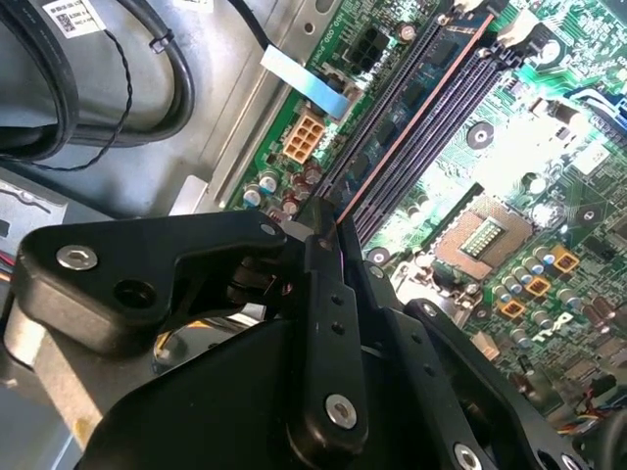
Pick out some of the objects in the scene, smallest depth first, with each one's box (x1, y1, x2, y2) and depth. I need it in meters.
1. black cable: [0, 0, 79, 162]; 0.125 m
2. black cable: [228, 0, 273, 50]; 0.144 m
3. black cable: [70, 0, 195, 148]; 0.168 m
4. green motherboard: [228, 0, 627, 415]; 0.190 m

